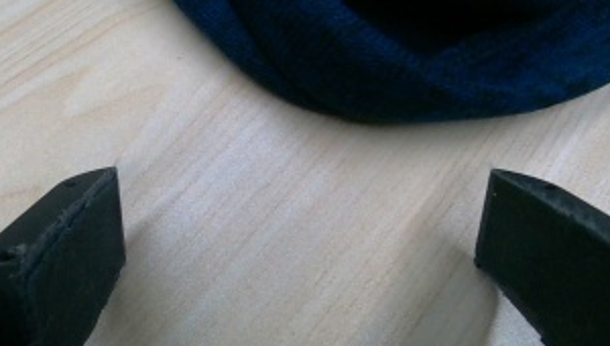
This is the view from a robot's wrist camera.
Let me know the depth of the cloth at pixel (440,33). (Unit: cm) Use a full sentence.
The photo places the cloth at pixel (440,33) at a depth of 12.2 cm.
